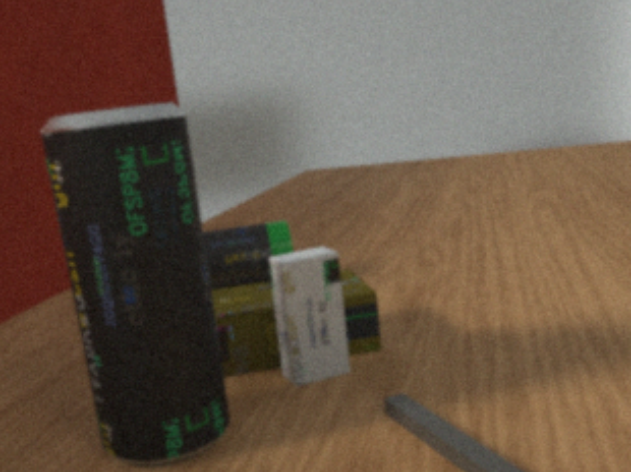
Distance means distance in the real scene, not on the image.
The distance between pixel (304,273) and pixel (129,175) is 10.5 cm.
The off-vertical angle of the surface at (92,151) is 0°.
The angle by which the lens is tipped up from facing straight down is 79°.
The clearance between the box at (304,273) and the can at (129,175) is 3.9 cm.
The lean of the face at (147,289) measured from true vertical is 0°.
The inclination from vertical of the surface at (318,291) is 0°.
